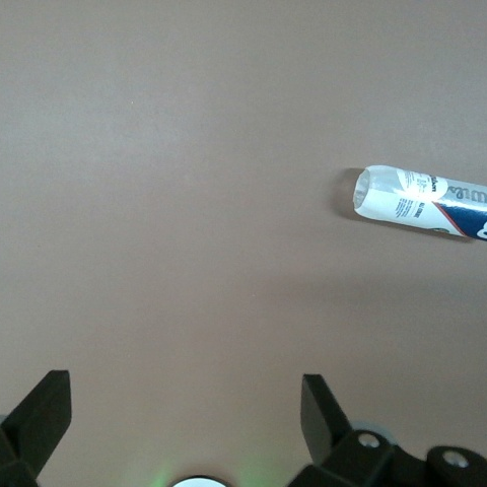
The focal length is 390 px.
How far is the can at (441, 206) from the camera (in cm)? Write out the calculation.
Actual span ~ 7.1 cm
Endpoints: (437, 230), (447, 178)
Apparent span = sqrt((447 - 437)**2 + (230 - 178)**2) = 53 px
Depth = focal length * actual span / apparent span = 390 * 7.1 / 53 = 52.2 cm
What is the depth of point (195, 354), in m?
0.657
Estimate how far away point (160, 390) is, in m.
0.672
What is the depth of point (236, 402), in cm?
66.9
